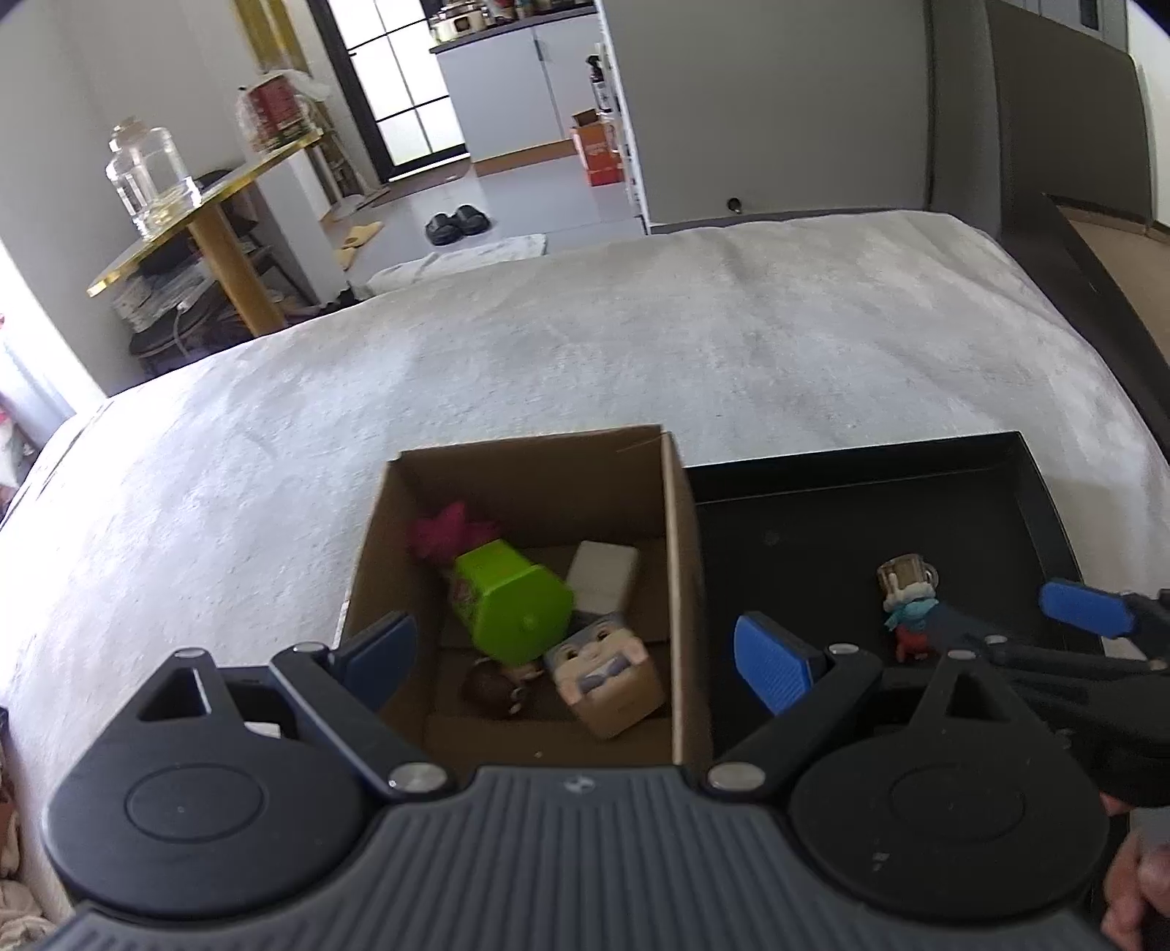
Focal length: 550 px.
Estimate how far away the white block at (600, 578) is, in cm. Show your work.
Physical size: about 3.7 cm
Edge pixels: (566, 574), (634, 583)
Size in pixels = sqrt((634 - 566)^2 + (583 - 574)^2) = 69 px
Distance = focal length * physical size / size in pixels = 550 * 3.7 / 69 = 29.5 cm
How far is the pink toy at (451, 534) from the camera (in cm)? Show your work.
Physical size: about 2.6 cm
Edge pixels: (438, 512), (463, 553)
Size in pixels = sqrt((463 - 438)^2 + (553 - 512)^2) = 48 px
Distance = focal length * physical size / size in pixels = 550 * 2.6 / 48 = 29.8 cm
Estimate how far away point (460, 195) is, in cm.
222.9
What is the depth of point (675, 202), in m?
1.399
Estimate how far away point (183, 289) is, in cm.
115.1
